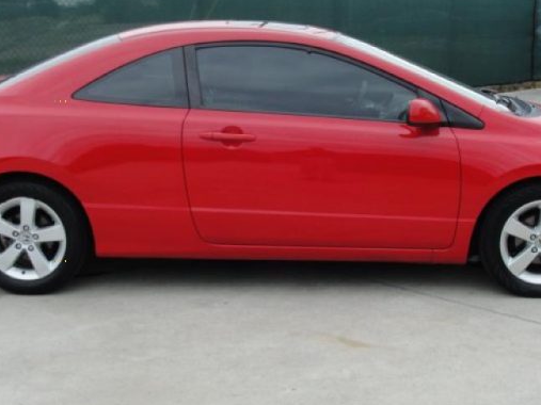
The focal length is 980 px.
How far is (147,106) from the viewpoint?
5626mm

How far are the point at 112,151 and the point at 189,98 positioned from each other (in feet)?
1.76

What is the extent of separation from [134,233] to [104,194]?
0.29 metres

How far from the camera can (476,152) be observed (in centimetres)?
550

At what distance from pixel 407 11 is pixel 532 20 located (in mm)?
3803

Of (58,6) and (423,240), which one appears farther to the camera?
(58,6)

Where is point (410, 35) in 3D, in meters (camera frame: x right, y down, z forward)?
(2.14, -2.56, 15.06)

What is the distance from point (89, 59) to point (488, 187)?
2.41m

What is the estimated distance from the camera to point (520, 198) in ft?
18.1

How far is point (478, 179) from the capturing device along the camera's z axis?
549 centimetres

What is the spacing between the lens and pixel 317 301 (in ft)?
18.4

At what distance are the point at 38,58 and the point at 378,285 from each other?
19.9 feet

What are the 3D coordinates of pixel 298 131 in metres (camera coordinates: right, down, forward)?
(0.16, -0.40, 5.51)

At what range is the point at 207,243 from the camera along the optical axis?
221 inches

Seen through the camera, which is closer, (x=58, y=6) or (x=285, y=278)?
(x=285, y=278)

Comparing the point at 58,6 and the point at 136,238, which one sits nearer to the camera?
the point at 136,238

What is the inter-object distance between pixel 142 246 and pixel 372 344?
1.52m

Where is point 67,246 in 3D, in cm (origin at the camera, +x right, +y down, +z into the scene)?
(-115, 25, 557)

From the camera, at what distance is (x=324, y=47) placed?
5.69 metres

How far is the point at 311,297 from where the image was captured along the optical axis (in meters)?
5.65

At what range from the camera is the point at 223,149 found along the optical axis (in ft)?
18.0
